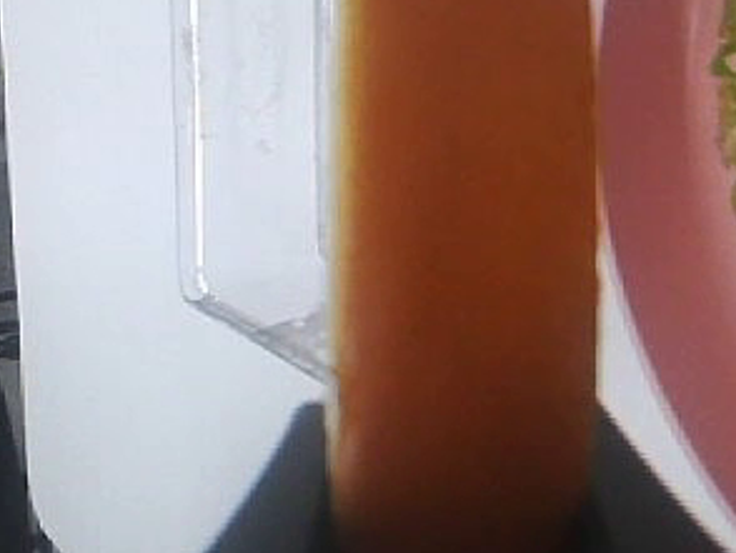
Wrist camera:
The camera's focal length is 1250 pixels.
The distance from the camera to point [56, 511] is 29.4 in.
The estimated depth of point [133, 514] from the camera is 25.2 in.
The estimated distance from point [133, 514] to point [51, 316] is 5.1 in.
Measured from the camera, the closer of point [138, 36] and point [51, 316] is point [138, 36].
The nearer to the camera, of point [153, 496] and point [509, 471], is point [509, 471].
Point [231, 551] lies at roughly 3.6 in from the camera.
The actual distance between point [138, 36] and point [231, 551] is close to 19.0 in.
